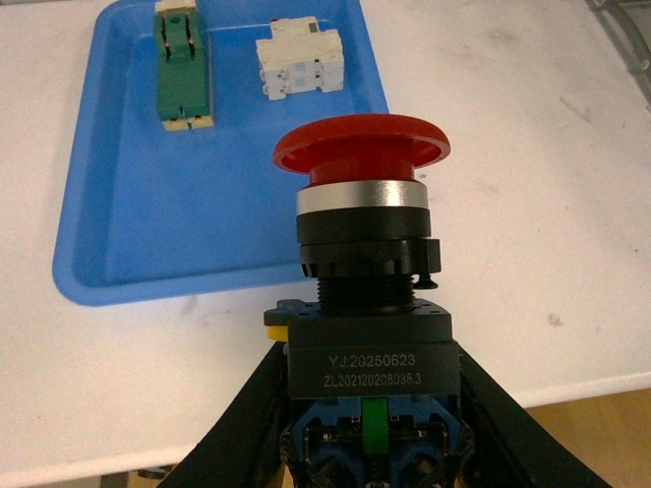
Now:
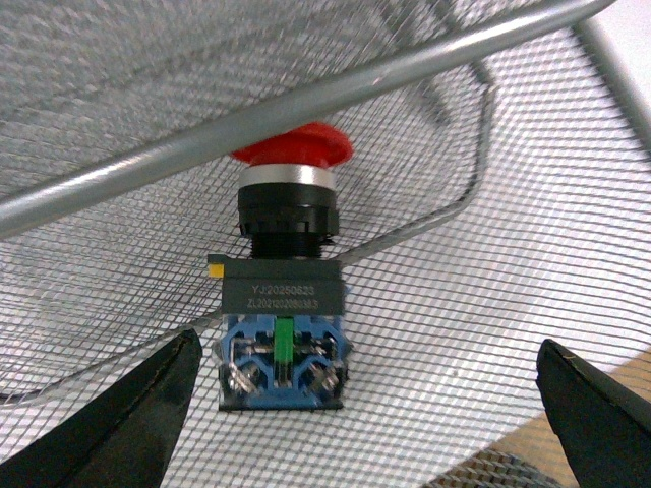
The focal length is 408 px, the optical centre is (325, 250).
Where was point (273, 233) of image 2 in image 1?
moved
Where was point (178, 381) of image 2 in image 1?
on the gripper
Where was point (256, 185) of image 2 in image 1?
moved
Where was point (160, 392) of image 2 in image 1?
on the gripper
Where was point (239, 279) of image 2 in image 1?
moved
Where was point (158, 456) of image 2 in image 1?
on the gripper
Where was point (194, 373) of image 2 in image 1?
on the gripper
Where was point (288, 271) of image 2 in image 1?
moved
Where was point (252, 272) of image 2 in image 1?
moved
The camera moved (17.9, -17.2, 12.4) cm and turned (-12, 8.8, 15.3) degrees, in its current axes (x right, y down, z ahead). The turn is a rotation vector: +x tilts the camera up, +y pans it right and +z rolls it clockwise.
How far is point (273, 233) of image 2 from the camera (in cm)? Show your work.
Same point in image 1: it moved, so can't triangulate
Depth ≈ 11.5 cm
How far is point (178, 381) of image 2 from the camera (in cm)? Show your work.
Same point in image 1: it moves with the camera, so can't triangulate
Depth ≈ 9.1 cm
